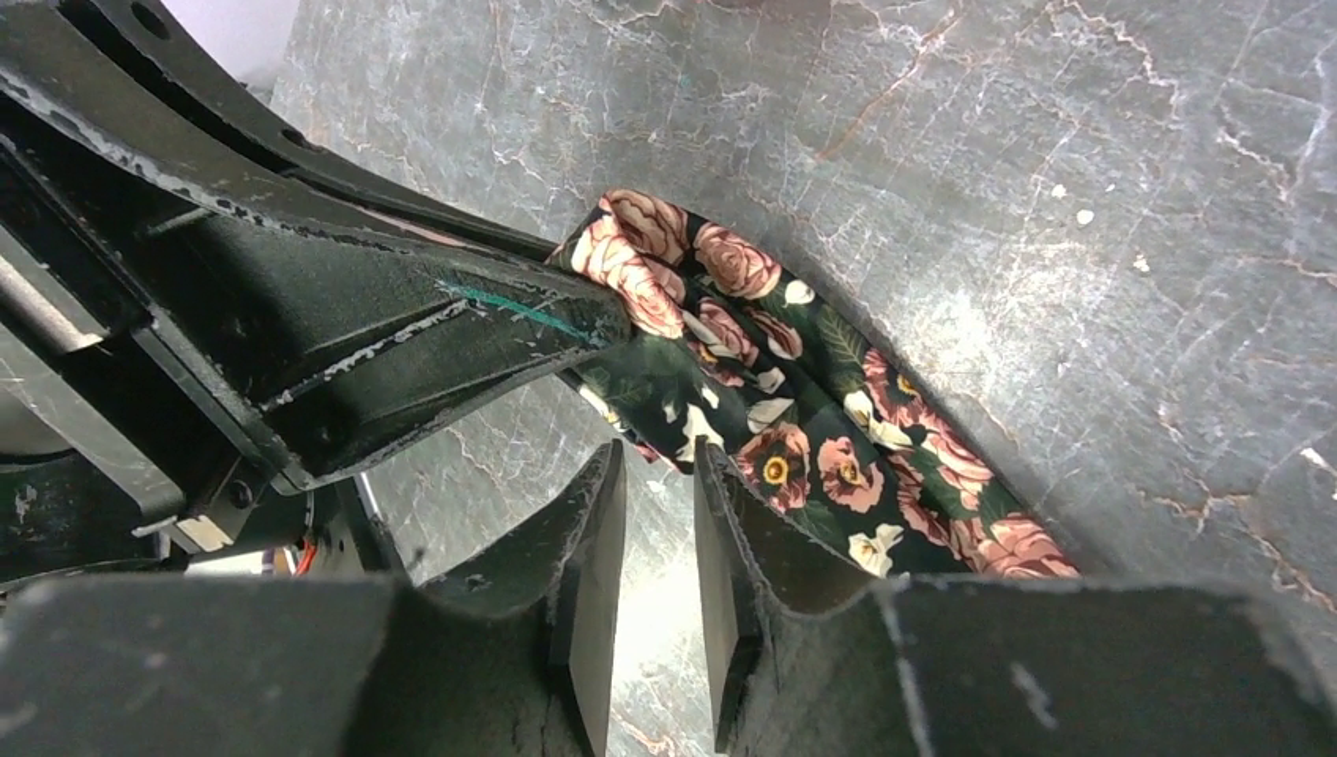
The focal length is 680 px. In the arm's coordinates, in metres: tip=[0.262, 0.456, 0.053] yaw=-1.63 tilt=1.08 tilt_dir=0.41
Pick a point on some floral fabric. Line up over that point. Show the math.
Floral fabric: at (749, 371)
Going straight down, the gripper lands at: (765, 445)
Gap right in the picture ≈ 0.011 m (measured in the arm's xy plane; from this camera angle, the point appears left of the landing spot)
Gap up in the picture ≈ 0.019 m
Picture right, in the arm's axes = (cos(yaw), sin(yaw)) = (cos(-1.63), sin(-1.63)) = (-0.059, -0.998)
Picture up, in the arm's axes = (-sin(yaw), cos(yaw)) = (0.998, -0.059)
Move = gap right × picture right + gap up × picture up = 0.011 × (-0.059, -0.998) + 0.019 × (0.998, -0.059) = (0.018, -0.012) m
Goal = tip + move = (0.262, 0.456) + (0.018, -0.012) = (0.280, 0.444) m
Length of the move = √(0.018² + (-0.012)²) = 0.022 m
Lined up before the move (within 0.02 m)? 0.022 ≥ 0.02, so no
